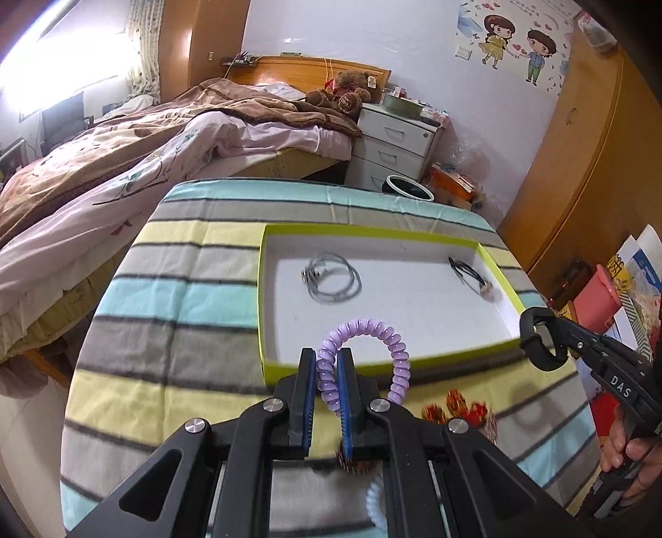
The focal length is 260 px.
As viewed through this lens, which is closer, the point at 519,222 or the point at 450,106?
the point at 519,222

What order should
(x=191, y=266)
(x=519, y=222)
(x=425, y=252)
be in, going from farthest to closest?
(x=519, y=222) > (x=425, y=252) > (x=191, y=266)

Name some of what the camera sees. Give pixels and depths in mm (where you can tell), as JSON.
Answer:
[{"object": "white nightstand", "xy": [393, 144], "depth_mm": 1095}, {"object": "yellow-green tray", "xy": [434, 361], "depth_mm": 178}, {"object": "purple coil hair tie", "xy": [384, 337]}, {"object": "bed", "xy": [123, 157]}, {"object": "striped cloth", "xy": [178, 298], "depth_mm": 197}, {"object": "wooden wardrobe", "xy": [587, 165]}]

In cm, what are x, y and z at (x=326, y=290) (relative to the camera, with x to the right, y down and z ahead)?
(-0.2, 0.1, 23.6)

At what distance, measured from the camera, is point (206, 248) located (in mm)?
249

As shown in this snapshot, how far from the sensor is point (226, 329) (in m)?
0.191

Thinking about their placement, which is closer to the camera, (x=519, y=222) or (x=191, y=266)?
(x=191, y=266)

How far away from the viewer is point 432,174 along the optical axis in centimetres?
127.5

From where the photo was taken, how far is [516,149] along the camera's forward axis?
1072 mm

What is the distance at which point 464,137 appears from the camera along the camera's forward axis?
3.985ft

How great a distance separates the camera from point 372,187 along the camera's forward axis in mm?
1309

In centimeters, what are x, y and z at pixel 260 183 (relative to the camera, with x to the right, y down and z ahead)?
(-10.3, -15.9, 34.9)

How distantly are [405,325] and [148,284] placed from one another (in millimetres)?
245

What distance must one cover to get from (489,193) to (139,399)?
1.848m

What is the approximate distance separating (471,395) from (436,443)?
16.7cm

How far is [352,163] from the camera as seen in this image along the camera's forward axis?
1267 millimetres

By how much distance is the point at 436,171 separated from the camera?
4.144ft

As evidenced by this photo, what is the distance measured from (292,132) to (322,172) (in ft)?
1.284
